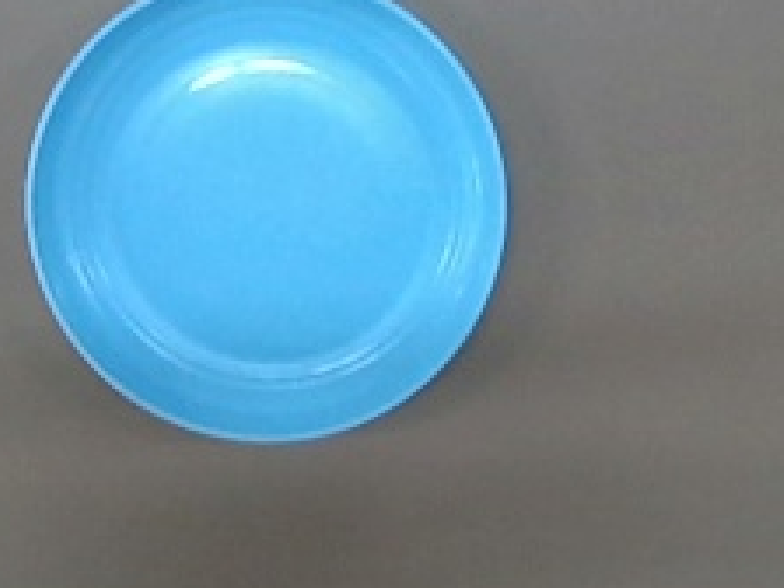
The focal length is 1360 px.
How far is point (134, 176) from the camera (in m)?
0.57
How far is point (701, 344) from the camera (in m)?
0.59
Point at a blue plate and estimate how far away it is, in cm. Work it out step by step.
Location: (264, 169)
Opposite edges: (29, 203), (505, 203)
Span in the image = 505 - 29 = 476 px
Actual span ≈ 19.6 cm
Distance from the camera = focal length · actual span / span in the image = 1360 · 19.6 / 476 = 56.0 cm
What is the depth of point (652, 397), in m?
0.59
